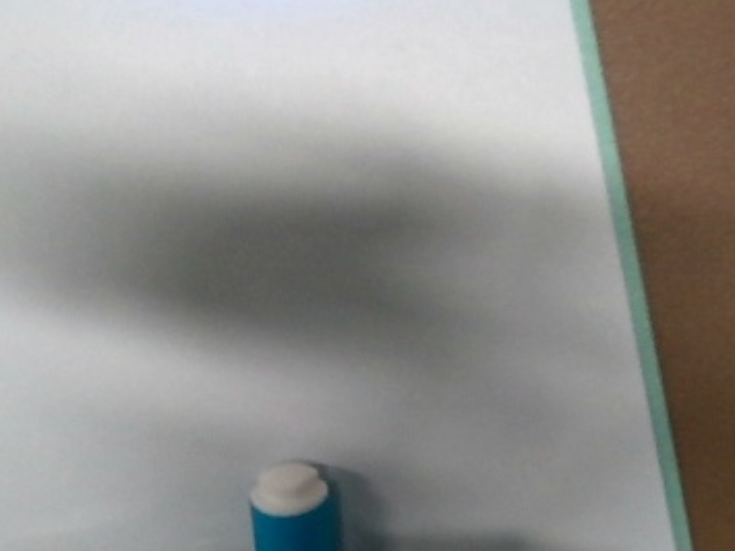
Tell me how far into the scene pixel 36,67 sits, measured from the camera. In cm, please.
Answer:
Pixel 36,67 sits about 14.9 cm away.
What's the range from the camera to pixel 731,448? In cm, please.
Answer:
16.4 cm.
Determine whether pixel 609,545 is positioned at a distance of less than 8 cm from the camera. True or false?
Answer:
False.
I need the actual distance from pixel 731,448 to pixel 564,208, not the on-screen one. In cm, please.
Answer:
It's about 6.3 cm.
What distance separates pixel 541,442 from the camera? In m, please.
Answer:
0.162 m.
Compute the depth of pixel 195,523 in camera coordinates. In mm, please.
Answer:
Looks like 163 mm.
